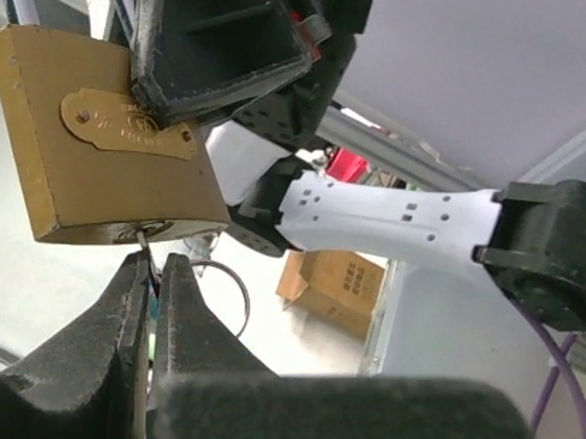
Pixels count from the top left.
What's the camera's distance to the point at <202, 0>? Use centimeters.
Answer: 19.7 centimeters from the camera.
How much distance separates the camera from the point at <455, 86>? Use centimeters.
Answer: About 75.6 centimeters from the camera.
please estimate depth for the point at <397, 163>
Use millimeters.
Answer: About 830 millimeters.
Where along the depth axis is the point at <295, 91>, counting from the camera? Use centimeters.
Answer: Maybe 34.1 centimeters.
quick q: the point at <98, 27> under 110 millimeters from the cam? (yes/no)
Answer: No.
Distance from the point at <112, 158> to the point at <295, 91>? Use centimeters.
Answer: Estimated: 21.4 centimeters.
